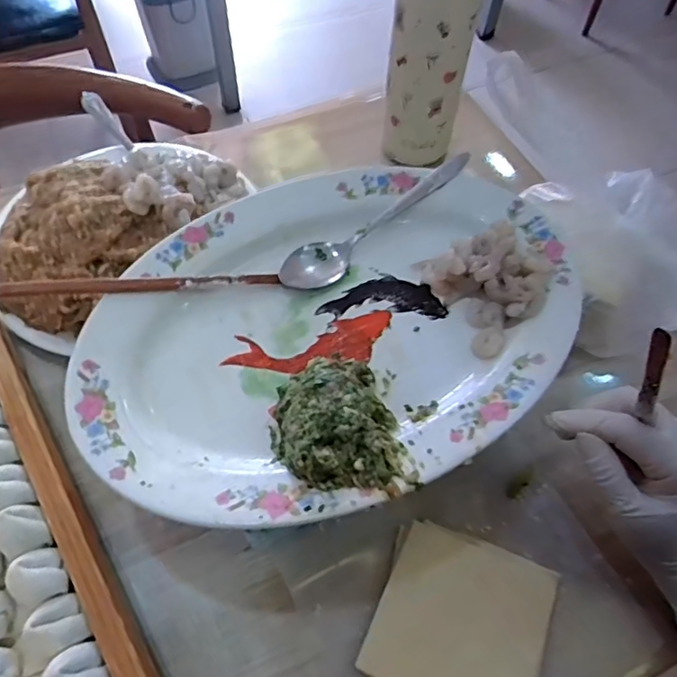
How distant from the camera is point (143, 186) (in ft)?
1.477

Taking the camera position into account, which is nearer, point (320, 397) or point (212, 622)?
point (320, 397)

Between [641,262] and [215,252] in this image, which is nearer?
[215,252]

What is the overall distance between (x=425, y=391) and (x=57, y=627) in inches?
10.28

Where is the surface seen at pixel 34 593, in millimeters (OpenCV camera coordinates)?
(-183, 154, 342)

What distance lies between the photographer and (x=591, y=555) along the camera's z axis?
0.404 m

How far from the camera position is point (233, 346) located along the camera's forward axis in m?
0.388

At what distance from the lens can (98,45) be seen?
1.450 m

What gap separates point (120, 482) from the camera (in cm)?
31.3

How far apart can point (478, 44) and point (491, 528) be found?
207.9 cm

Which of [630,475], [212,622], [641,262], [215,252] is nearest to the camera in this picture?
[630,475]

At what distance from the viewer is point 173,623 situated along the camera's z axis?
0.373m

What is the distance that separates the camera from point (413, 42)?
494mm

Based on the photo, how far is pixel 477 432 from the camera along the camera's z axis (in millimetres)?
329

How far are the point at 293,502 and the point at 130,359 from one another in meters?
0.143

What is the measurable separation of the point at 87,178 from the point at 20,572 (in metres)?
0.305

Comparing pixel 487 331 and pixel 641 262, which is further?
pixel 641 262

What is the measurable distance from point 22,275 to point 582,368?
0.466 m

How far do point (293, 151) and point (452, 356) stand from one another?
0.457 metres

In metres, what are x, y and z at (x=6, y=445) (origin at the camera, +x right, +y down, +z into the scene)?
(-0.226, 0.073, 0.387)

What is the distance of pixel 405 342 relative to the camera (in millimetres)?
393

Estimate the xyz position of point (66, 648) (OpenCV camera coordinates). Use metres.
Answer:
(-0.156, 0.178, 0.325)

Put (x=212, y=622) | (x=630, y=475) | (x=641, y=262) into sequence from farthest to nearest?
(x=641, y=262) > (x=212, y=622) > (x=630, y=475)
